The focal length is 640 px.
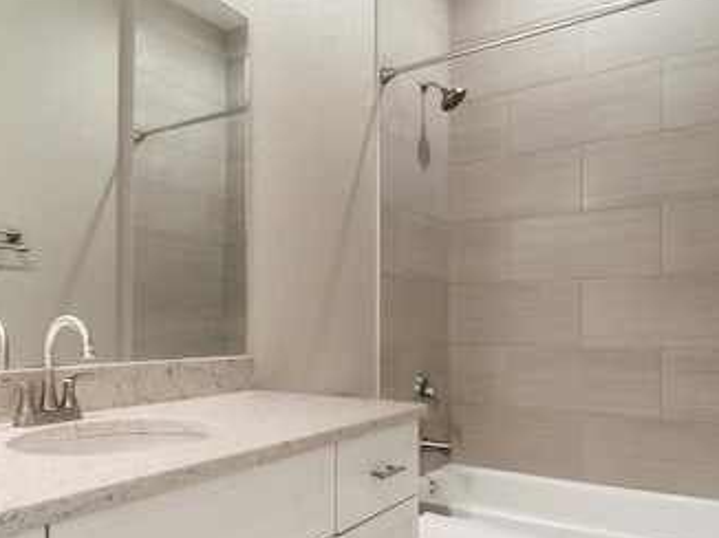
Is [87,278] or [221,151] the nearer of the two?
[87,278]

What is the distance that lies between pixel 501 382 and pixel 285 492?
213cm

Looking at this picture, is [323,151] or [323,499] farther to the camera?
[323,151]

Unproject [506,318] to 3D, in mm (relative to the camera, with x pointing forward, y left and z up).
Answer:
(3081, -630, -239)

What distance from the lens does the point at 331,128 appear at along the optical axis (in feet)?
7.50

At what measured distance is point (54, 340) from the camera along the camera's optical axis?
3.93ft

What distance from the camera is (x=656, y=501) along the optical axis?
2679 millimetres

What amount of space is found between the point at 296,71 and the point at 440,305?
1.39m

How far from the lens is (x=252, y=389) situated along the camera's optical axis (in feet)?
5.88

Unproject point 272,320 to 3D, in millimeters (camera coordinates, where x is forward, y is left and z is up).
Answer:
(1889, 267, -157)

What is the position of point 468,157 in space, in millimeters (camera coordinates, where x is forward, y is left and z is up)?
(3224, -471, 502)

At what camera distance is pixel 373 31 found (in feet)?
8.47

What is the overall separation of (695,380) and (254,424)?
2095 millimetres

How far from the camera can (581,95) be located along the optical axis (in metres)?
3.02

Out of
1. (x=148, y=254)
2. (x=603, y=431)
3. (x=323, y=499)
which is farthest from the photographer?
(x=603, y=431)

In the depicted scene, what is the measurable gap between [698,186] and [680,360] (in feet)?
2.19

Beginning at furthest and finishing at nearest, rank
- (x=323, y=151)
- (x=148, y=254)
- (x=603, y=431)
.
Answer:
(x=603, y=431) > (x=323, y=151) > (x=148, y=254)

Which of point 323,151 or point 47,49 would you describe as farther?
point 323,151

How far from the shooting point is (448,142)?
326 centimetres

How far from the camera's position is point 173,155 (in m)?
1.64

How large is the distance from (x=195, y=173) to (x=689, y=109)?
204cm

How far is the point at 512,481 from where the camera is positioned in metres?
2.88

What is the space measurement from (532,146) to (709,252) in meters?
0.81
